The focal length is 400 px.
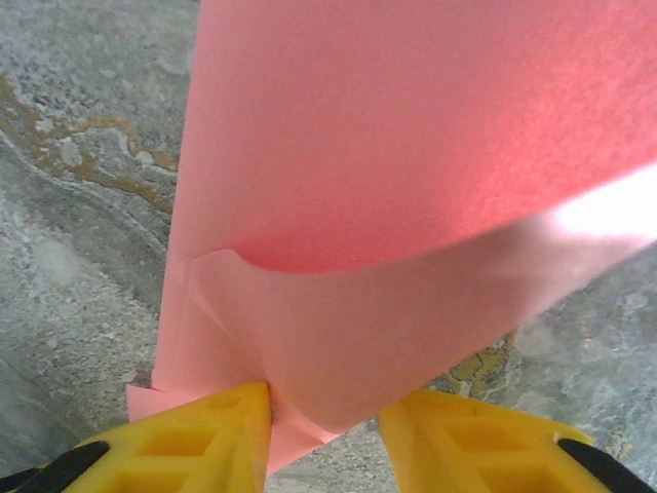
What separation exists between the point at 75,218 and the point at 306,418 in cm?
6.8

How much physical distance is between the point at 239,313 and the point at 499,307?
50 millimetres

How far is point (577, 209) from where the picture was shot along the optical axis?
0.199 ft

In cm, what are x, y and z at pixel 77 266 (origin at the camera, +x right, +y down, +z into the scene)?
(-5.9, 0.5, 9.4)

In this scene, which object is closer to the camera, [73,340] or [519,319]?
[519,319]

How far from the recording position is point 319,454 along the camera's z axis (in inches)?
4.02

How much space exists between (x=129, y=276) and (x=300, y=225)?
4.6 centimetres

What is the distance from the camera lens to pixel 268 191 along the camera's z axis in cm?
7.3

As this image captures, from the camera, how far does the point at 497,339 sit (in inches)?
3.08

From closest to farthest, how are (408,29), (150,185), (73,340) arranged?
(408,29)
(150,185)
(73,340)

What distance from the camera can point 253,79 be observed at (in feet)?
0.216

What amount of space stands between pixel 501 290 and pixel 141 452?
64 mm

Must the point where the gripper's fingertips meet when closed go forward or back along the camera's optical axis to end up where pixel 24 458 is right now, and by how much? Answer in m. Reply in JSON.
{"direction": "forward", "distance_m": 0.040}

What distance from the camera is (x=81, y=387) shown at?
0.112 metres

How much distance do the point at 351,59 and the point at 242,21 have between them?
0.062 feet

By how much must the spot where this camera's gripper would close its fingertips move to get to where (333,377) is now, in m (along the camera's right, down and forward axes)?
(0.000, -0.009, -0.011)

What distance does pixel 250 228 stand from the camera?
0.076 metres

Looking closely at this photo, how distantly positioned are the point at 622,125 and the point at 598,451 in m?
0.048

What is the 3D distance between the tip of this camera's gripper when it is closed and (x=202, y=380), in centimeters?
3.2

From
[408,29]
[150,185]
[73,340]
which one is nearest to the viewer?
[408,29]

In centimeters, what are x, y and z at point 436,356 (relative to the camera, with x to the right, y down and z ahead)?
(2.1, 2.1, 7.7)

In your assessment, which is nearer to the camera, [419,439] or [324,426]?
[419,439]

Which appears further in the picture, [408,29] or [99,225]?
[99,225]

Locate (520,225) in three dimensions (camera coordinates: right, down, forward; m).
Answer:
(0.030, -0.003, 0.063)

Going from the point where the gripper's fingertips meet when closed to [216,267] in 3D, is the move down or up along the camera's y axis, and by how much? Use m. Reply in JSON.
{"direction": "up", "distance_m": 0.031}

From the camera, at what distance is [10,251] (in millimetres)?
96

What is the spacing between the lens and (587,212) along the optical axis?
61mm
